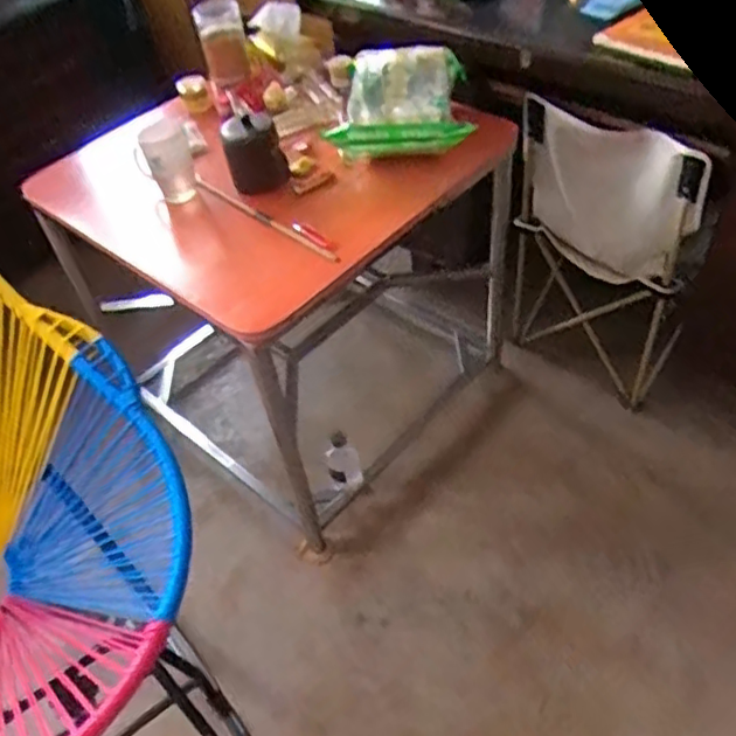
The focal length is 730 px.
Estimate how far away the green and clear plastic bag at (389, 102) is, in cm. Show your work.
Opposite edges: (322, 132), (471, 132)
Actual size: about 25.5 cm
Apparent size = 471 - 322 = 149 px
Depth = focal length * actual size / apparent size = 730 * 25.5 / 149 = 124.9 cm
